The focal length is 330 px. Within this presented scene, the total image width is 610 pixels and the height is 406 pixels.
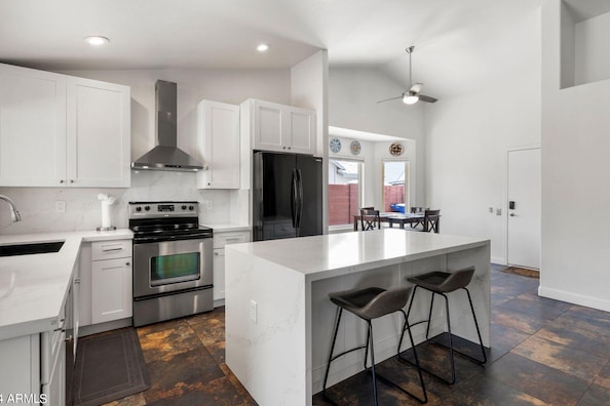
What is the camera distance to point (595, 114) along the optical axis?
3.70 metres

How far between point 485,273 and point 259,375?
6.64ft

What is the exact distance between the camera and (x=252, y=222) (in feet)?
12.7

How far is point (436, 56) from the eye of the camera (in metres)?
5.50

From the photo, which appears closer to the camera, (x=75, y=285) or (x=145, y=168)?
(x=75, y=285)

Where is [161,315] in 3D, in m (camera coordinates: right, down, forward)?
(-1.42, 1.11, 3.30)

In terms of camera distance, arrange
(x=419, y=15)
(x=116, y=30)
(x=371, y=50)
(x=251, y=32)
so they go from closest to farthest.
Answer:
(x=116, y=30) < (x=251, y=32) < (x=419, y=15) < (x=371, y=50)

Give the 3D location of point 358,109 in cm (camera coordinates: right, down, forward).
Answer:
(100, -175, 616)

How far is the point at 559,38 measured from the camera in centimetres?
387

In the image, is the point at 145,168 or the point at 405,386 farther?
the point at 145,168

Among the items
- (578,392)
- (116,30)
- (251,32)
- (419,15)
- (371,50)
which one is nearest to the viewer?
(578,392)

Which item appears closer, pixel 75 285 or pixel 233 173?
pixel 75 285

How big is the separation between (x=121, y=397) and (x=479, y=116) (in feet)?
21.9

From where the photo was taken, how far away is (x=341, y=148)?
6920 millimetres

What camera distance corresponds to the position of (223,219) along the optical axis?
431 centimetres

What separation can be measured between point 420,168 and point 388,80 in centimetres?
198

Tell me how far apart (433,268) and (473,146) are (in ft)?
14.2

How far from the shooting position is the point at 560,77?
3.91 metres

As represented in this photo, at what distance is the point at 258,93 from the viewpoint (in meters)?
4.52

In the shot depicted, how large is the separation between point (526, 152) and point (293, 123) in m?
4.10

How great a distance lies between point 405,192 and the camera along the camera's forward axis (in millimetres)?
7306

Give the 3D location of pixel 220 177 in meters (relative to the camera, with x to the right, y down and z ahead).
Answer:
(-1.00, -0.30, 3.92)

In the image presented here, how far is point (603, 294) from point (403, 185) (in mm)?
4090
